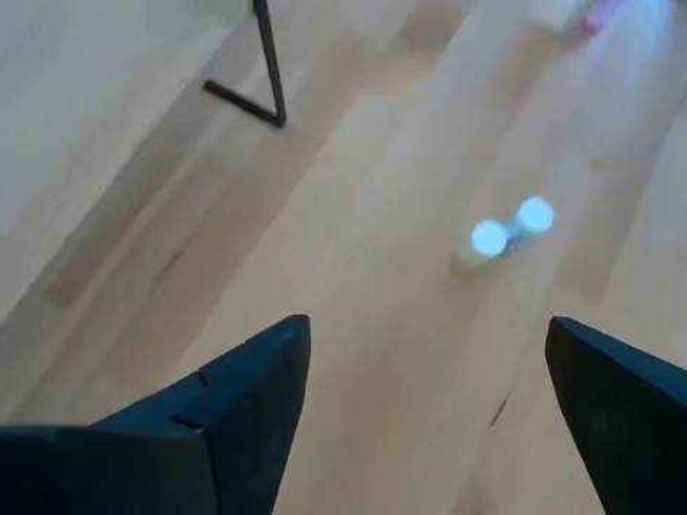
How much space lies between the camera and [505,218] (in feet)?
1.33

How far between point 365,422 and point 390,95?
0.960ft

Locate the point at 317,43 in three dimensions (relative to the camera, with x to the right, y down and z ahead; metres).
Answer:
(-0.024, -0.204, 0.447)

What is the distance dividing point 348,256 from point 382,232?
37 millimetres

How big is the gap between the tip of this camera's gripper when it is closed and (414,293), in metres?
0.28

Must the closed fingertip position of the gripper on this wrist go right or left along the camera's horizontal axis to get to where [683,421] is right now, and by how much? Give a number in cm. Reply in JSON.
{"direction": "right", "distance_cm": 2.6}

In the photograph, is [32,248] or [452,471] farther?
[452,471]

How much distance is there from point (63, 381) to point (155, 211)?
0.14 metres

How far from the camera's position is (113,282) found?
0.38m

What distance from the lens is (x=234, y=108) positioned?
0.43 metres

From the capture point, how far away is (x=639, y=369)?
0.07 metres

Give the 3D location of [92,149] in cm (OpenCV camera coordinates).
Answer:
(-12.9, -5.6, 25.1)

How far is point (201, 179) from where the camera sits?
1.333 feet

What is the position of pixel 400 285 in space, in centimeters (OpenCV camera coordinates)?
(4.8, 2.3, 38.7)

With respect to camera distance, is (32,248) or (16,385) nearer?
(32,248)

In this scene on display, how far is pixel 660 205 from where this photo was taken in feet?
1.36

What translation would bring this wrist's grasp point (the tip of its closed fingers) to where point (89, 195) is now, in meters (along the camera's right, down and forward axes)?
(-0.147, -0.051, 0.136)

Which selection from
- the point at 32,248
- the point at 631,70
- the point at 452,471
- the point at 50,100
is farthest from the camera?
the point at 631,70

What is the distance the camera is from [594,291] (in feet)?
1.28

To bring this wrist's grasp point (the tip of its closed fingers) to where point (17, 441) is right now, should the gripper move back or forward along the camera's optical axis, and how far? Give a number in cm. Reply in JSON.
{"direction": "back", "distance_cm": 7.1}

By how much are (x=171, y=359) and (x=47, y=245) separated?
0.509 ft

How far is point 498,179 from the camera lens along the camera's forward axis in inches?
16.37

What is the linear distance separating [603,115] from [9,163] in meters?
0.48

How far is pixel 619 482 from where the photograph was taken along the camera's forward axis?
74 millimetres

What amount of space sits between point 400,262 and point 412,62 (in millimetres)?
202

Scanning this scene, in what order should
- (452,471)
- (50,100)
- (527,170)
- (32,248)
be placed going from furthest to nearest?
1. (527,170)
2. (452,471)
3. (50,100)
4. (32,248)

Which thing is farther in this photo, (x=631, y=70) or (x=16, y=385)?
(x=631, y=70)
